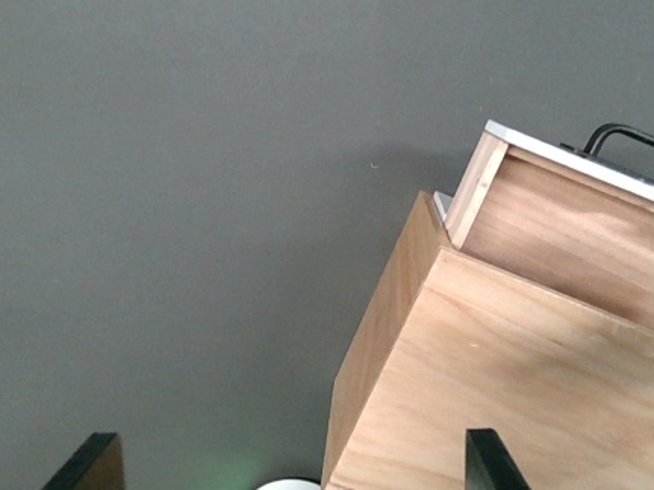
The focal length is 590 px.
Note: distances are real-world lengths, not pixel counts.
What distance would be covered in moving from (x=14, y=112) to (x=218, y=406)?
0.414m

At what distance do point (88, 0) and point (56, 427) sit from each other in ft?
1.727

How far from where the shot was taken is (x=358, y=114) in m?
0.614

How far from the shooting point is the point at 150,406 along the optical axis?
2.432ft

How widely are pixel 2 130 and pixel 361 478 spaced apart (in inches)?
20.83

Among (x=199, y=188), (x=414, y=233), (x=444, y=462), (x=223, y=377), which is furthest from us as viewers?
(x=223, y=377)

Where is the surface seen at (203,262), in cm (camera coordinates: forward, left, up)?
(67.7, 14.2, -2.0)

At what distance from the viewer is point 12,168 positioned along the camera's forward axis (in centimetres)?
66.1

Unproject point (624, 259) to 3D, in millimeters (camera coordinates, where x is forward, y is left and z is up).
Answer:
(508, -260, -13)

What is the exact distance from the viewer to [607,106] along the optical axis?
23.29 inches

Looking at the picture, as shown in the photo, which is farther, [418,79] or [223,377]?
[223,377]

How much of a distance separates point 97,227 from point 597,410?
1.787 ft

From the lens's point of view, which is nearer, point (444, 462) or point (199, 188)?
point (444, 462)

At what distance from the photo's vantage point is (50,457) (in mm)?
779

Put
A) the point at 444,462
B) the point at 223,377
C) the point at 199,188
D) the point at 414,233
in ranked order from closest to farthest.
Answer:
the point at 444,462 → the point at 414,233 → the point at 199,188 → the point at 223,377

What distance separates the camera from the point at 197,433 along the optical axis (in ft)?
2.455

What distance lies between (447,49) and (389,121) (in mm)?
91

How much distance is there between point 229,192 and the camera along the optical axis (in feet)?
2.132

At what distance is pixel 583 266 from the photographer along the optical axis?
0.512m

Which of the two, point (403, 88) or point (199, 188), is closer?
point (403, 88)

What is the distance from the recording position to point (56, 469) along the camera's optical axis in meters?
0.784

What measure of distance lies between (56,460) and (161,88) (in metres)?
0.515

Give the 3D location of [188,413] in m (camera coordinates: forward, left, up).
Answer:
(0.741, 0.175, -0.213)
